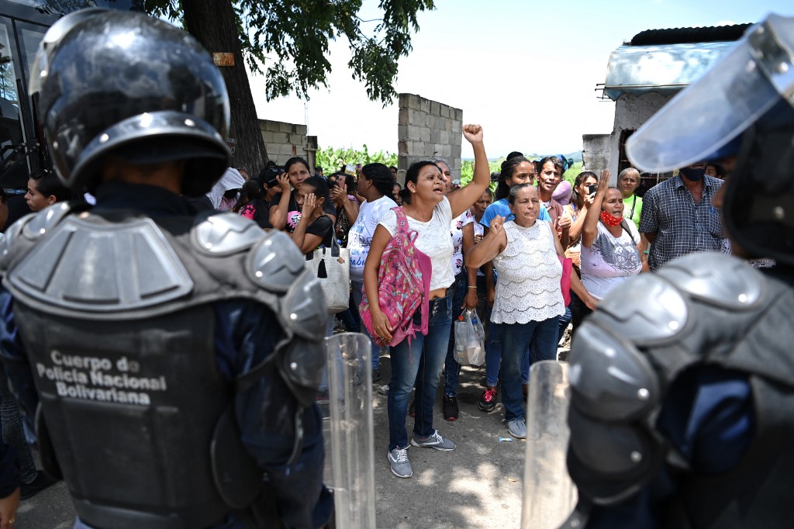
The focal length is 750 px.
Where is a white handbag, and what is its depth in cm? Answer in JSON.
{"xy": [332, 274], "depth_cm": 410.1}
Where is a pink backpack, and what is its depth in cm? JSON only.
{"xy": [400, 285], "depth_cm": 347.4}
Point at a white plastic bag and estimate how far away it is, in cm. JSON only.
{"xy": [469, 340], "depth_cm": 412.2}
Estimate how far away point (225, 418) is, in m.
1.96
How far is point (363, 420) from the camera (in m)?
2.92
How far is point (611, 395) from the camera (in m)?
1.72
